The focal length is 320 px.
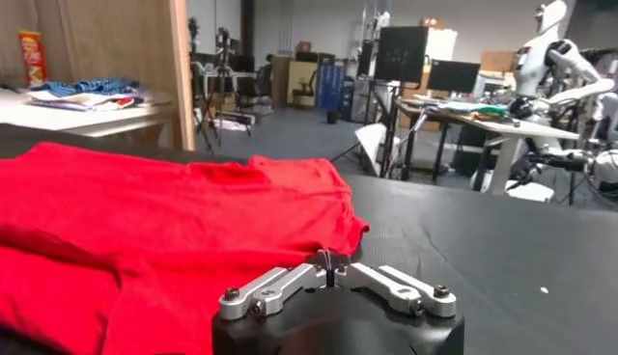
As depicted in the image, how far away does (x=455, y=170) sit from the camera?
11.364 feet

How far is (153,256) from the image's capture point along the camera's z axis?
255mm

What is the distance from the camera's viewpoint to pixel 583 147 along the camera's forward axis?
4.098 feet

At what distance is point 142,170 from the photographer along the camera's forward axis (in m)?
0.442

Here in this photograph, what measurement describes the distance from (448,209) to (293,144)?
12.005ft

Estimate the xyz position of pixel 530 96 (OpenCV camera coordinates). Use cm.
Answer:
(147.9, -58.0, 212.3)

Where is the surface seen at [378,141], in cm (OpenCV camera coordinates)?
(66.3, -41.4, 316.5)

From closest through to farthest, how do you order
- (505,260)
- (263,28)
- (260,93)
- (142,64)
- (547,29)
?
(505,260) → (142,64) → (547,29) → (260,93) → (263,28)

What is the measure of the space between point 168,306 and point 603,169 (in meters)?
1.452

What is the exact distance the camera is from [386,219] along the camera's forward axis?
14.92 inches

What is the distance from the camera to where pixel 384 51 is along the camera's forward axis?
6.511 ft

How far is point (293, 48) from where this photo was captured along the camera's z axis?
6931mm

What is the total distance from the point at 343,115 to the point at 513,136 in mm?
5087

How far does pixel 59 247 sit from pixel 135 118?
83.8 cm

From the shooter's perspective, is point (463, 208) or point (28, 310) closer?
point (28, 310)

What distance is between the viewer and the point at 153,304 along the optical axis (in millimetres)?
213

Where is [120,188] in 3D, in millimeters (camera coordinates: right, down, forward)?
(-229, 7, 377)

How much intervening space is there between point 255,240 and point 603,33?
899.0 cm

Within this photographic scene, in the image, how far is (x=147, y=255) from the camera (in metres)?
0.257

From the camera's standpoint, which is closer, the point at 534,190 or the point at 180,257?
the point at 180,257

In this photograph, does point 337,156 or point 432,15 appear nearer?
point 337,156

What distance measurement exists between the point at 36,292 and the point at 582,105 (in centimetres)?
285.9

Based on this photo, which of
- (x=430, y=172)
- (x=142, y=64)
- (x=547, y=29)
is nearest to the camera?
(x=142, y=64)
